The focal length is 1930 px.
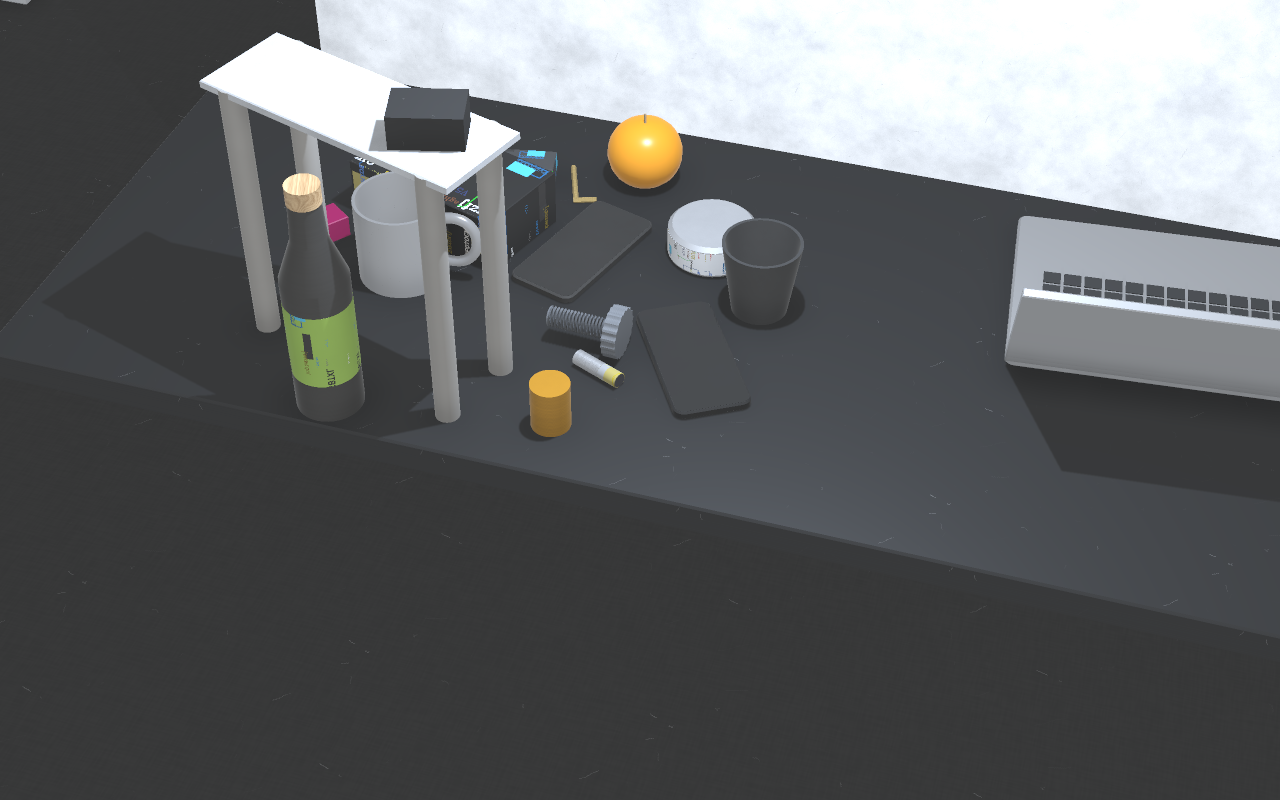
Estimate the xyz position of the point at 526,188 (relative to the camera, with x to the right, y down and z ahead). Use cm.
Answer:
(-10.8, -20.1, 183.2)

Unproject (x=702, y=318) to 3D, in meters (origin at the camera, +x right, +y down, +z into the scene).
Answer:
(0.057, -0.075, 1.770)

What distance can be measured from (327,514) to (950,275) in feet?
3.16

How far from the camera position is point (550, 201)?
1.87m

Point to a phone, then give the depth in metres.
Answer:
(582,251), 1.843 metres

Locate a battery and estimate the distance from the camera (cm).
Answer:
(598,368), 171.0 cm

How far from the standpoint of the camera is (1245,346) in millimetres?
1568

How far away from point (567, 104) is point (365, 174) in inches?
19.23

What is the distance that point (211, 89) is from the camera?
160.2 cm

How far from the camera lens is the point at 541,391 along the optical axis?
1.64 meters

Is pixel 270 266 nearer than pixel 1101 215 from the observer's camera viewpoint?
Yes

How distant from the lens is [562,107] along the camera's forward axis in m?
2.30

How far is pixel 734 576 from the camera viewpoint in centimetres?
237.4

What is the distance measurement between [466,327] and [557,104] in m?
0.60

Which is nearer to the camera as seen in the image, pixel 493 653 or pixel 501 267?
pixel 501 267

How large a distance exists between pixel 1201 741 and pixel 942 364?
718 mm

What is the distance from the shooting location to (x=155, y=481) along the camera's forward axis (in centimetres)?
249.3

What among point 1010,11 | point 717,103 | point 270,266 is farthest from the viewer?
point 717,103

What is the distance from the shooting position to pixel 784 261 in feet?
5.84
